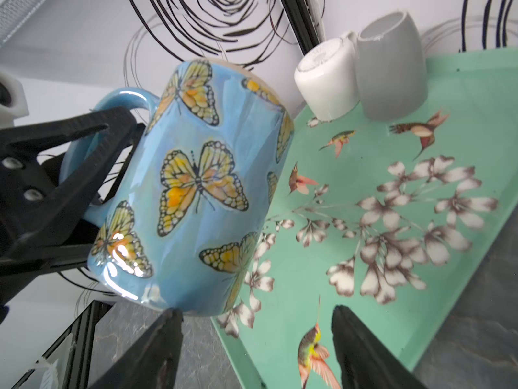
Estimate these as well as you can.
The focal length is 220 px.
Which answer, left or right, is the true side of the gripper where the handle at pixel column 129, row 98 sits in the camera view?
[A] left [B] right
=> A
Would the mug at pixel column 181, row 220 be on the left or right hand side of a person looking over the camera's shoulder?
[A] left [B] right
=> A
